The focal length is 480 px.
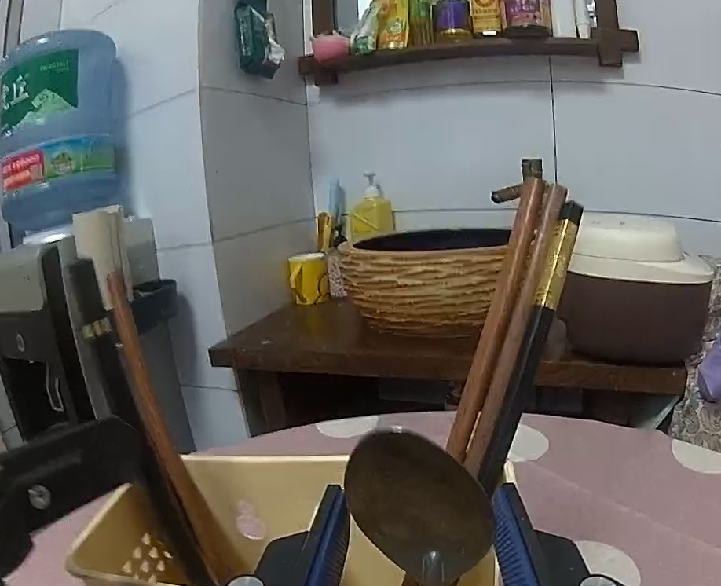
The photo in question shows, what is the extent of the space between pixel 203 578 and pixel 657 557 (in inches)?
11.38

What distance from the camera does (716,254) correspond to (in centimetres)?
86.5

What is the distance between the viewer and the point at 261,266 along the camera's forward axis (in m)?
1.015

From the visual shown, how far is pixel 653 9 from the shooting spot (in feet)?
2.608

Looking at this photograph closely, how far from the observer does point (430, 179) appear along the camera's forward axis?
42.90 inches

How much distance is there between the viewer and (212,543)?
0.170 metres

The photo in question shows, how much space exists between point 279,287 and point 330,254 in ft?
0.444

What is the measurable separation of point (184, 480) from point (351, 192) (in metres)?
1.050

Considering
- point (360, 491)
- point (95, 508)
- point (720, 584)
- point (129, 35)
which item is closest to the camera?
point (360, 491)

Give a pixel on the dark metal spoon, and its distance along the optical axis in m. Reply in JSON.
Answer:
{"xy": [421, 504], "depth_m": 0.112}

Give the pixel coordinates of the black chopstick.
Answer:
(87, 308)

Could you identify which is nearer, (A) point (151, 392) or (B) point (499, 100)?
(A) point (151, 392)

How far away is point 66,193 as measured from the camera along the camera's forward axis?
76.5 centimetres

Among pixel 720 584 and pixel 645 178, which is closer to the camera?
pixel 720 584

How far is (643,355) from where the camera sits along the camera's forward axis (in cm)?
55.8

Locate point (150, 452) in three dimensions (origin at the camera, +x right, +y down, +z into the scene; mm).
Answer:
(-81, 56, 162)

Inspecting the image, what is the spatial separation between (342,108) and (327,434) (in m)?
0.879

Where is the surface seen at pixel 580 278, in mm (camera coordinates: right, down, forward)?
(277, -25, 573)

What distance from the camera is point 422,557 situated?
0.372ft
